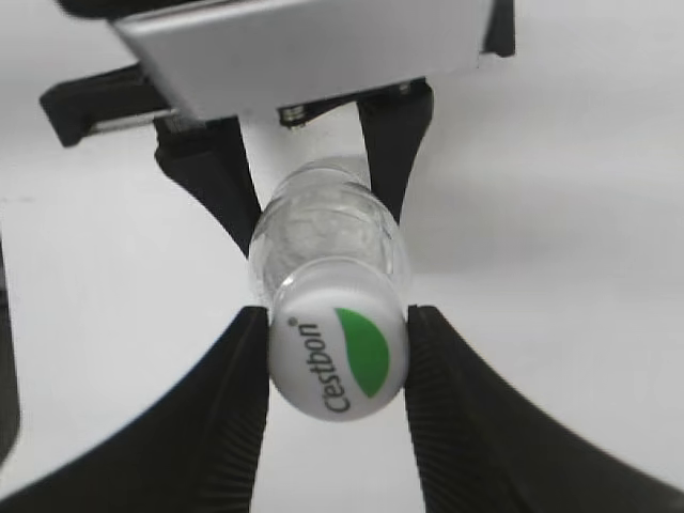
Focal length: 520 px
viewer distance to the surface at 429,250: 11 inches
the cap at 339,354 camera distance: 4 inches
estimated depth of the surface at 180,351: 12 inches
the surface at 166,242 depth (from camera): 11 inches
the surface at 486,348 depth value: 12 inches
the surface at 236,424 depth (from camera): 3 inches
